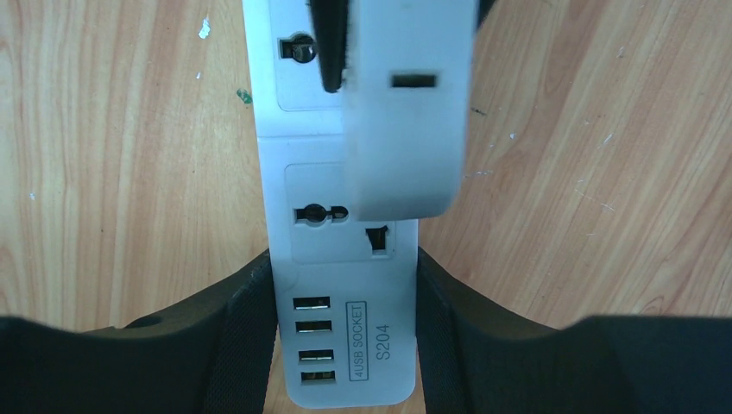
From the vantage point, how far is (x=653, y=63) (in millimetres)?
142

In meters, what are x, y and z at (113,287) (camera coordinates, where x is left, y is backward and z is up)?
(0.103, -0.152, -0.034)

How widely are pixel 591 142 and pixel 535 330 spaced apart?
0.11 meters

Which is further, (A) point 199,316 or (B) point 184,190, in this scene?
(B) point 184,190

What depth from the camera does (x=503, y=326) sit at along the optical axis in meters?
0.07

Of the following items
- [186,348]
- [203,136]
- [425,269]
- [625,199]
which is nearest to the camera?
[186,348]

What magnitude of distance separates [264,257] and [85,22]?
0.10 metres

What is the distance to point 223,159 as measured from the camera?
0.14 meters

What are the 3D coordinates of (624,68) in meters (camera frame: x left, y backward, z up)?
(-0.101, -0.141, 0.053)

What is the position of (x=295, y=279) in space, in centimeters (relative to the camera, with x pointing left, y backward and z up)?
(2.1, -11.7, -2.3)

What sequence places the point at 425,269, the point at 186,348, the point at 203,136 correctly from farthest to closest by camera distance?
1. the point at 203,136
2. the point at 425,269
3. the point at 186,348

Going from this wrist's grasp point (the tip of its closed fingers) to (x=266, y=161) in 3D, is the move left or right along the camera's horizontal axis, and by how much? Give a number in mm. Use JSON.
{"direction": "left", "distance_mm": 21}

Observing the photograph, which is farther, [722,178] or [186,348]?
[722,178]

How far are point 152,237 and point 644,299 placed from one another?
22.2 cm

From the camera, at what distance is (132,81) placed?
0.426ft

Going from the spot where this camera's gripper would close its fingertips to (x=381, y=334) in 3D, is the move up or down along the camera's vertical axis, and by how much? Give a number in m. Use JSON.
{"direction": "down", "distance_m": 0.024}

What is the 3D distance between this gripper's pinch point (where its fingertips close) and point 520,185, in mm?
76

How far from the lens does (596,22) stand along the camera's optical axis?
0.445 ft

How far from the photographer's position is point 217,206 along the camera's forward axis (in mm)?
146

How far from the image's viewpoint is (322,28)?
6.3cm

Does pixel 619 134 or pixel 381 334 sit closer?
pixel 381 334

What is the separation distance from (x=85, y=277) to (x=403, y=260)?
131mm

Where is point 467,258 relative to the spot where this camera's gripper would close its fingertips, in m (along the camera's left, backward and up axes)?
(-0.051, -0.012, -0.004)

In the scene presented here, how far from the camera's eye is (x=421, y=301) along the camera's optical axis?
11.6 centimetres

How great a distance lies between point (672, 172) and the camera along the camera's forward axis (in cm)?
15.6

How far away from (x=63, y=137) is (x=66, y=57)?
28 millimetres
